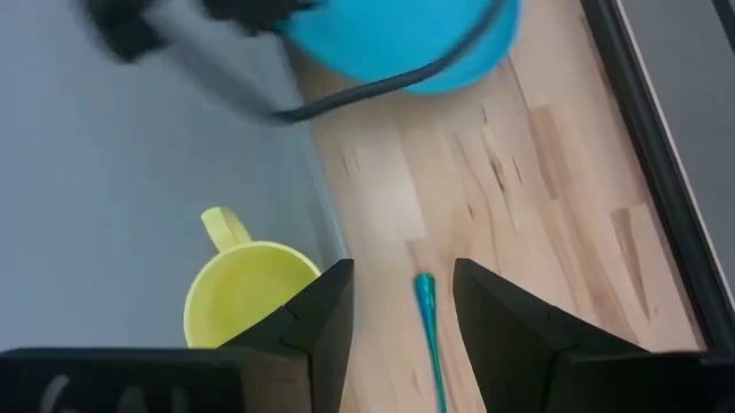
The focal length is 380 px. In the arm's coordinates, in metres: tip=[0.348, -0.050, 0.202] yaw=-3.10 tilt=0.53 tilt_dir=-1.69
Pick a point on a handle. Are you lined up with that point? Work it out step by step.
Handle: pixel (227, 234)
Where the gripper would land: (356, 270)
Error right in the image ~ -0.087 m
Error up in the image ~ 0.022 m
Image right, in the arm's axes = (cos(yaw), sin(yaw)) = (cos(-3.10), sin(-3.10)) = (-0.999, -0.042)
Image up, in the arm's axes = (-sin(yaw), cos(yaw)) = (0.042, -0.999)
Move = error right * image right + error up * image up = -0.087 * (-0.999, -0.042) + 0.022 * (0.042, -0.999) = (0.088, -0.018) m
New position = tip + move = (0.348, -0.050) + (0.088, -0.018) = (0.436, -0.068) m
Distance to move = sqrt(0.088**2 + (-0.018)**2) = 0.090 m
Lined up (within 0.02 m)? 0.090 >= 0.02, so no
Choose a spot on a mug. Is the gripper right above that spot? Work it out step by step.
Mug: pixel (258, 271)
Where the gripper would land: (356, 270)
Error right in the image ~ -0.073 m
Error up in the image ~ -0.001 m
Image right, in the arm's axes = (cos(yaw), sin(yaw)) = (cos(-3.10), sin(-3.10)) = (-0.999, -0.042)
Image up, in the arm's axes = (-sin(yaw), cos(yaw)) = (0.042, -0.999)
Move = error right * image right + error up * image up = -0.073 * (-0.999, -0.042) + (-0.001) * (0.042, -0.999) = (0.073, 0.004) m
New position = tip + move = (0.348, -0.050) + (0.073, 0.004) = (0.421, -0.046) m
Distance to move = sqrt(0.073**2 + 0.004**2) = 0.073 m
Lined up (within 0.02 m)? 0.073 >= 0.02, so no
